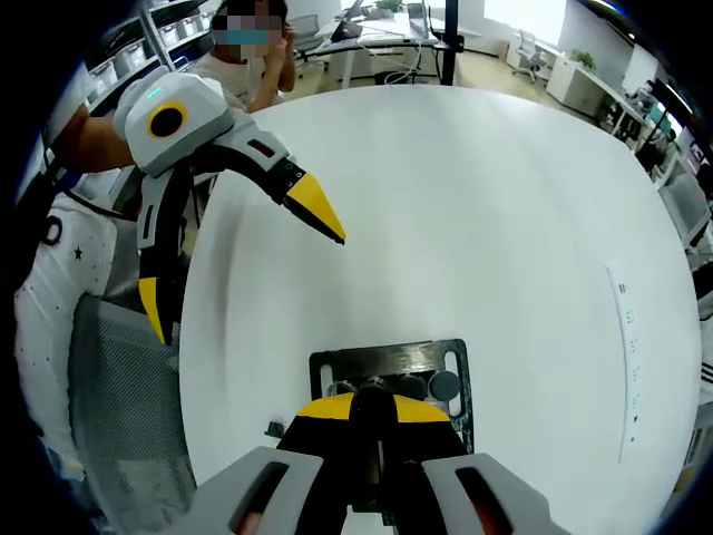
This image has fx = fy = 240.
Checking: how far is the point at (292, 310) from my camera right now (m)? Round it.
about 0.22 m
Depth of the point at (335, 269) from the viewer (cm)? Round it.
about 23 cm
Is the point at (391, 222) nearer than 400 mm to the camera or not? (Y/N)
Y
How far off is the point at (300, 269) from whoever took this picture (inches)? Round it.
about 9 in
